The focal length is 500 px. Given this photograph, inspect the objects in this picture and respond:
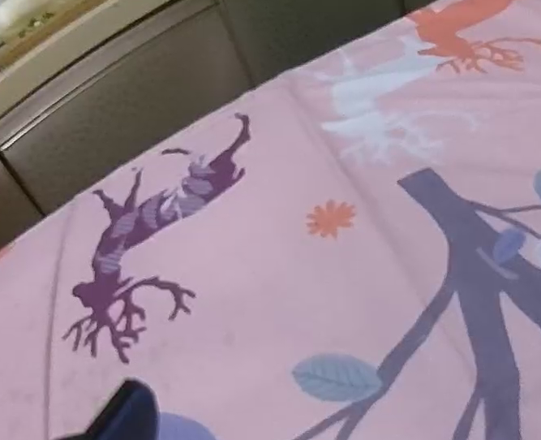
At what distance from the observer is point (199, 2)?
0.692 meters

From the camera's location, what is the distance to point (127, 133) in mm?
695

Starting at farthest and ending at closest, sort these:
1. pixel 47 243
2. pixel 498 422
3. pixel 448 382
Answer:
pixel 47 243 > pixel 448 382 > pixel 498 422

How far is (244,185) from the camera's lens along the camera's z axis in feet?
1.233

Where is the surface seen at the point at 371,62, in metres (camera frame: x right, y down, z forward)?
(0.090, -0.149, 0.449)

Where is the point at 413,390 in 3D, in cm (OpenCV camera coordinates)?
(6.3, 7.7, 21.1)

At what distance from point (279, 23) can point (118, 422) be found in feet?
2.550

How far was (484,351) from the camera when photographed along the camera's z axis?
20.9cm

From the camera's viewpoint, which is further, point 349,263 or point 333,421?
point 349,263

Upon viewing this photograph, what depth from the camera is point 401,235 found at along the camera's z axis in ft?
0.916

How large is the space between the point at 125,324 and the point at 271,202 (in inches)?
5.10

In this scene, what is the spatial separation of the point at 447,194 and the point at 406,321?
92 millimetres

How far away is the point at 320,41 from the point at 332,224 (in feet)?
2.039

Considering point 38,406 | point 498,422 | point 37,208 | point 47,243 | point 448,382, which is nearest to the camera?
point 498,422

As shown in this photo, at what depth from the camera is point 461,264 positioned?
0.248 m

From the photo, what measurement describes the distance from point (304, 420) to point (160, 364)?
0.100 m

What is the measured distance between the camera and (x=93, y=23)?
0.604 metres

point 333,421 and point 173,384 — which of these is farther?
point 173,384

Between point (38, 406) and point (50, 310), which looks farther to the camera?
point (50, 310)

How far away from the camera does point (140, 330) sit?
30.8 centimetres

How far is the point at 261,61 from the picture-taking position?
0.787m

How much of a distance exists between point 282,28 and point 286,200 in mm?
538

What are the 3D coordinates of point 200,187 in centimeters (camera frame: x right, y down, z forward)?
(-5.6, -2.7, 40.0)
